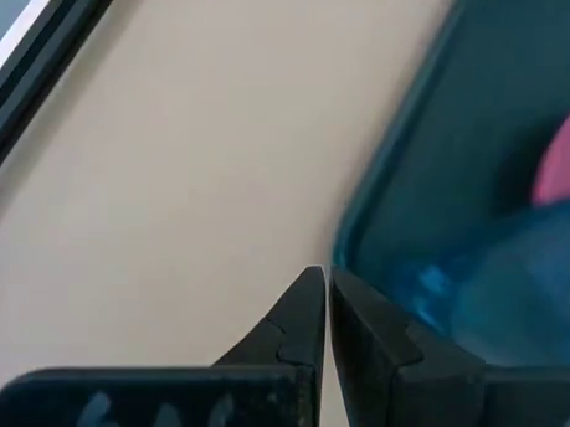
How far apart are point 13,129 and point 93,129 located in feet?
0.168

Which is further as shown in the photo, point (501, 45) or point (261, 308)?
point (501, 45)

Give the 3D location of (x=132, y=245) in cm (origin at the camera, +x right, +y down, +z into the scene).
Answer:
(-10.2, 2.1, 27.0)

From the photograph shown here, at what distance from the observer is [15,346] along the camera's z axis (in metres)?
0.252

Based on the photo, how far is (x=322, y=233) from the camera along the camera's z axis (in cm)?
28.8

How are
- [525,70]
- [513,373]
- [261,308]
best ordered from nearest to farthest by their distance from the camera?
[513,373] < [261,308] < [525,70]

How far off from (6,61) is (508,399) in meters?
0.332

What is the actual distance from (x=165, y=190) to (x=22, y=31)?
14.3 centimetres

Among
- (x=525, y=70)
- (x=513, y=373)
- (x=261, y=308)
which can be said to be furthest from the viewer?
(x=525, y=70)

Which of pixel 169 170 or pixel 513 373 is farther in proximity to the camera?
pixel 169 170

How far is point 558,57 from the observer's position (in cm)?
33.2

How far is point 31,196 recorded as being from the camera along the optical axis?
10.53 inches

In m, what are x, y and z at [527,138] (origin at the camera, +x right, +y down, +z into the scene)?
(0.191, -0.059, 0.314)

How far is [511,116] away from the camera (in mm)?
315

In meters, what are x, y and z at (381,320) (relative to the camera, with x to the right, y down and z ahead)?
(0.018, 0.020, 0.073)

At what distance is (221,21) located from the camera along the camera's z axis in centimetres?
30.5

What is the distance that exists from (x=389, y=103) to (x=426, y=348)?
0.904 feet

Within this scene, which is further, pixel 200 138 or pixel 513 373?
pixel 200 138

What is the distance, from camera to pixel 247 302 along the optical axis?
0.274 metres

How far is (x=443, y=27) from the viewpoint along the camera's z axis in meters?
0.328

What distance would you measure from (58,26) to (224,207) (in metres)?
0.169

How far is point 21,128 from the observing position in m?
0.273

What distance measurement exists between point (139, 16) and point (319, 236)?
0.686 ft
